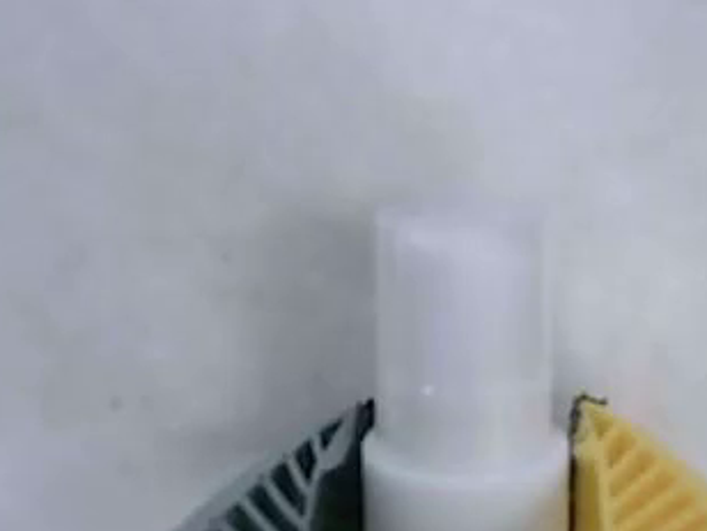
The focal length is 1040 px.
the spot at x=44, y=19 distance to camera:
0.120 meters.
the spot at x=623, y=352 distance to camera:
0.126 meters.
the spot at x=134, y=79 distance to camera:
0.121 meters.
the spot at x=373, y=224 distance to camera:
0.124 meters.
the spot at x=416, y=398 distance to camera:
0.109 meters.
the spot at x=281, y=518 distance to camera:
0.108 meters.
